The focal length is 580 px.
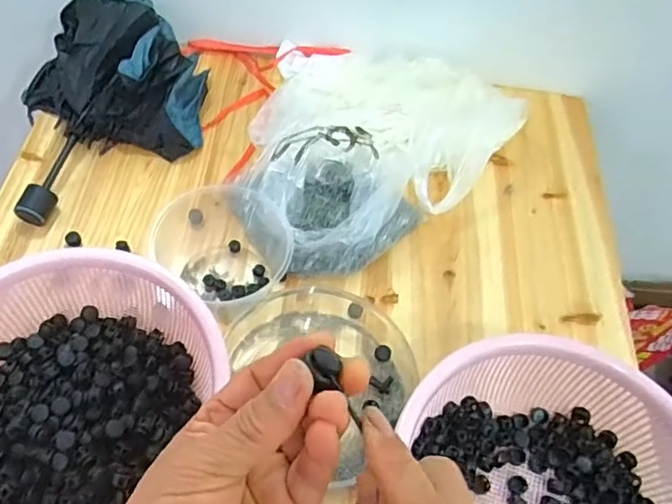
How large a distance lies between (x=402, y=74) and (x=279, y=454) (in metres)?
0.656

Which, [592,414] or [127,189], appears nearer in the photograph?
[592,414]

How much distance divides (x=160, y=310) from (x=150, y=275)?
11.6cm

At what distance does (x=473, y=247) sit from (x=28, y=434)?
20.69 inches

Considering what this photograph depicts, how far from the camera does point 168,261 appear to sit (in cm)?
67.0

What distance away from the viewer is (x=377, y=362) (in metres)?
0.629

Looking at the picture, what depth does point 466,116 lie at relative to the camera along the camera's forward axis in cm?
76.4

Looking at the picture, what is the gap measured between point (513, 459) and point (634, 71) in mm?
1354

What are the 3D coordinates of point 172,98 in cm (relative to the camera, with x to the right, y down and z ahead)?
(-21.0, -19.8, 73.0)

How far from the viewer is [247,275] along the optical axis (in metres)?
0.673

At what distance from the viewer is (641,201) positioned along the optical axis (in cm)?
161.4

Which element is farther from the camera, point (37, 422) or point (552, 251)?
point (552, 251)

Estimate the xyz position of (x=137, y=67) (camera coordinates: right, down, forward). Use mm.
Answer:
(-244, -227, 697)

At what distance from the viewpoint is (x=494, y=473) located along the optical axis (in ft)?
1.909

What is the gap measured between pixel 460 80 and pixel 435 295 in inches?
12.58

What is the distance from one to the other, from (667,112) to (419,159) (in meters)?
1.126

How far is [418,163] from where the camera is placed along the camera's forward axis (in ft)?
2.373

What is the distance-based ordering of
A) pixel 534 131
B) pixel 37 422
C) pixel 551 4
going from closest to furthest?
pixel 37 422, pixel 534 131, pixel 551 4

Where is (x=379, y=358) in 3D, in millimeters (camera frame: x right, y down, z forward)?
(47, 114, 628)

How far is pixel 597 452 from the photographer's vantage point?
580 millimetres

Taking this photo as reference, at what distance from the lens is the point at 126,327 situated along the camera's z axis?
595mm

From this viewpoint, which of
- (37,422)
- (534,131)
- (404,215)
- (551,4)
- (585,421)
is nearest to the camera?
(37,422)

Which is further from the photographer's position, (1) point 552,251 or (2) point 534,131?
(2) point 534,131
